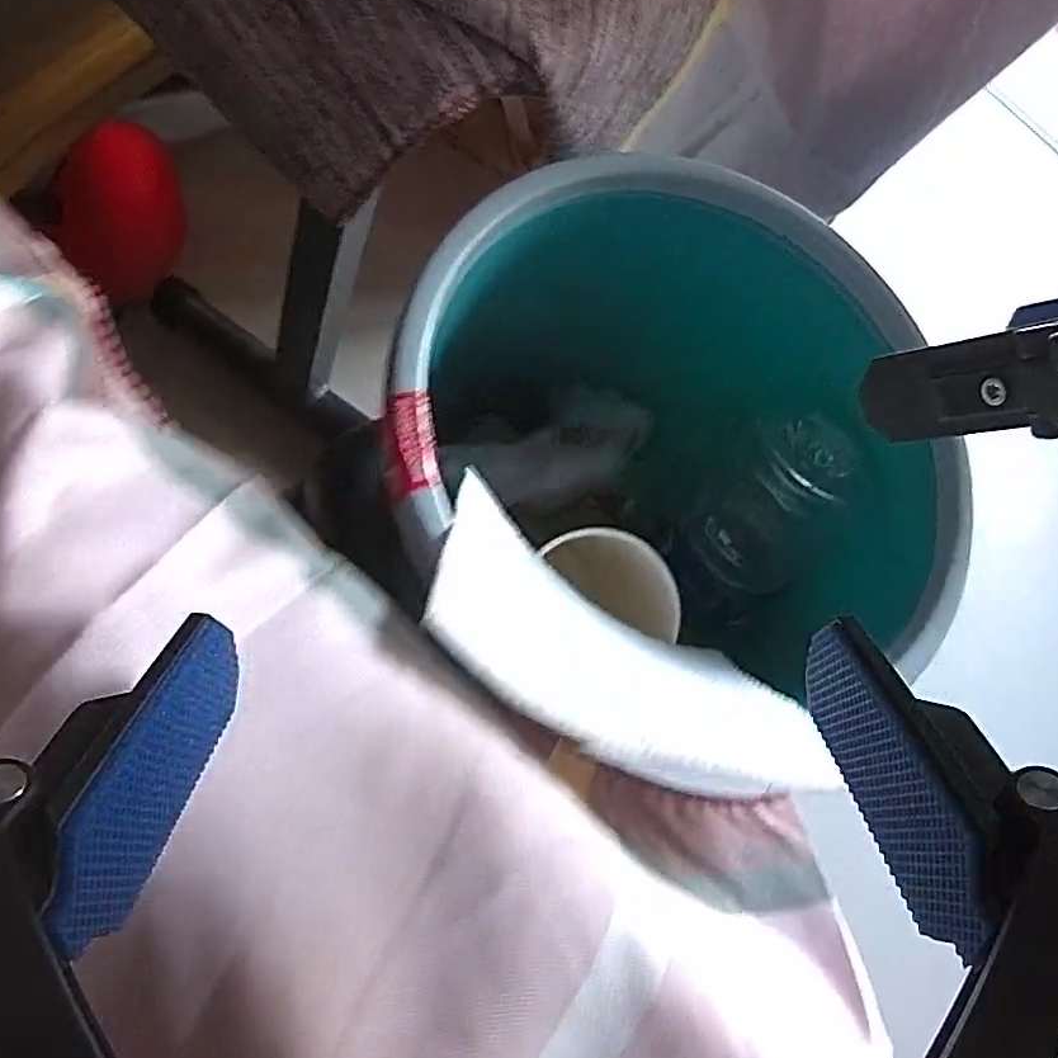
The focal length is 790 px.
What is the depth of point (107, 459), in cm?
13.6
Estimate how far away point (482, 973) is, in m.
0.116
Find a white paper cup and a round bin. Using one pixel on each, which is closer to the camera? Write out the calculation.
White paper cup: pixel (605, 566), depth: about 29.7 cm
Round bin: pixel (676, 284), depth: about 36.0 cm
Depths: 29.7 < 36.0
Answer: white paper cup
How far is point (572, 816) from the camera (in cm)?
15.1
